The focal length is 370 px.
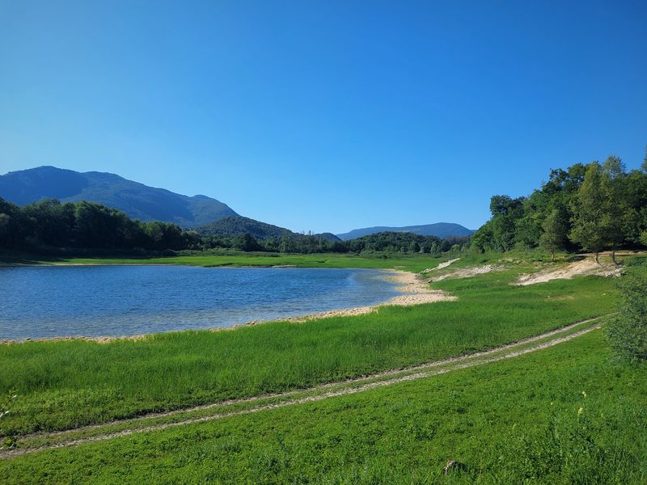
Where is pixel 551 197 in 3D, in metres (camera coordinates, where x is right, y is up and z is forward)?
(47.49, 9.33, 76.88)

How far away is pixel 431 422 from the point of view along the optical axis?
32.9ft

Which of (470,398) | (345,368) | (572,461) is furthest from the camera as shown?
(345,368)

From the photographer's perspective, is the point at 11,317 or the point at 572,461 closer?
the point at 572,461

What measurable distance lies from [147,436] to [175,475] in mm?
2913

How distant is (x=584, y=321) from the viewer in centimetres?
2514

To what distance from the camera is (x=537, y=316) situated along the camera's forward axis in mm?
27078

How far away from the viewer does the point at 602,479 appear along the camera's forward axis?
6516 millimetres

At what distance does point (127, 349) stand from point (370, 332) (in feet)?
45.5

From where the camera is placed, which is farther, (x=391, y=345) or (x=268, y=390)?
(x=391, y=345)

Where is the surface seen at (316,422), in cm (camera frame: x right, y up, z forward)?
(-20, -525, 1078)

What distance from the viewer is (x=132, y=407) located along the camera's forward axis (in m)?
13.0

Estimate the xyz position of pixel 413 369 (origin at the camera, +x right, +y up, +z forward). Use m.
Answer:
(4.27, -5.99, 17.50)

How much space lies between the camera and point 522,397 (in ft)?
36.6

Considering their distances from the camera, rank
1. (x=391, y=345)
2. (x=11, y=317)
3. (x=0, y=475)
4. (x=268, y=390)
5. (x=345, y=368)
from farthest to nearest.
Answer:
(x=11, y=317) → (x=391, y=345) → (x=345, y=368) → (x=268, y=390) → (x=0, y=475)

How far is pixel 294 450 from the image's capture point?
8961 mm

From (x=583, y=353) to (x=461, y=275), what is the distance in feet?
184

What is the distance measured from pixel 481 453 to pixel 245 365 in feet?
37.6

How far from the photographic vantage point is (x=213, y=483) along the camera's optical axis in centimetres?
775

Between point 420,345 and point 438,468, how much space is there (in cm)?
1380

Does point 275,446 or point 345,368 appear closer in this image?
point 275,446

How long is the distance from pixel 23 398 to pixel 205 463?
977 cm

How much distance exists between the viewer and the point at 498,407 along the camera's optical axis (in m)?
10.6
